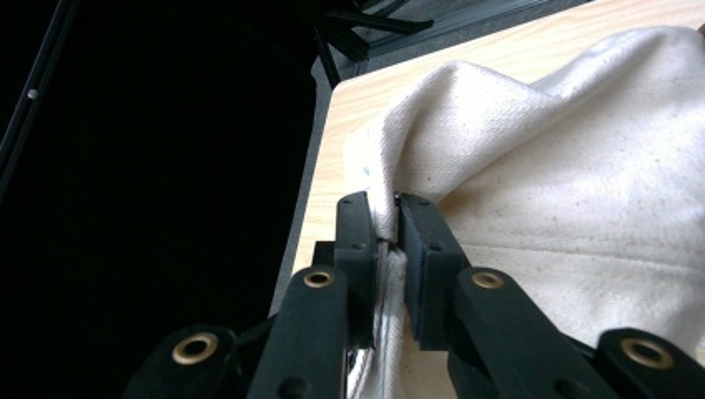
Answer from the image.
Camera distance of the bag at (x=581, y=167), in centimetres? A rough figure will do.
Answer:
15 cm, roughly.
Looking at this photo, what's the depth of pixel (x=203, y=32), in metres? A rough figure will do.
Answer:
I'd say 1.25 m.
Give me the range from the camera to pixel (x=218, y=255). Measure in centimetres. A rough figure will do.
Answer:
Roughly 126 cm from the viewpoint.
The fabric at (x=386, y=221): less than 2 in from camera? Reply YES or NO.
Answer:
NO.
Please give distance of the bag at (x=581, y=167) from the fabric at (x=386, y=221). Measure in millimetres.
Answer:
Close to 96 mm.
